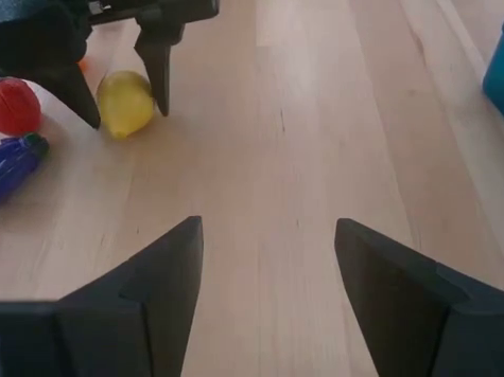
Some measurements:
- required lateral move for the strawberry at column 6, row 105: Left.
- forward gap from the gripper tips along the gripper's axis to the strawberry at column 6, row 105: 0.179 meters.
